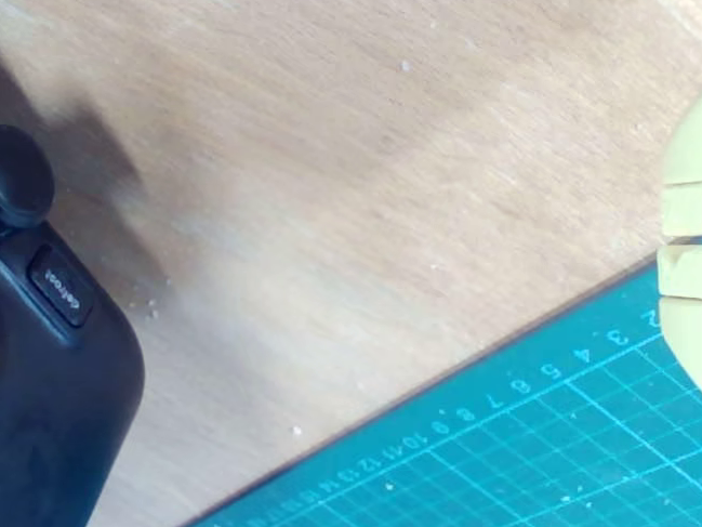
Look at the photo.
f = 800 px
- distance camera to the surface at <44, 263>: 258 mm
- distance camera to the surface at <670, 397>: 312 mm
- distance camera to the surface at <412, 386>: 337 mm
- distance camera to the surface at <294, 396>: 355 mm
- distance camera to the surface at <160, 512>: 435 mm
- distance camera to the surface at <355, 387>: 345 mm
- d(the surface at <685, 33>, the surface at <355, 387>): 180 mm
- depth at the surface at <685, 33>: 234 mm
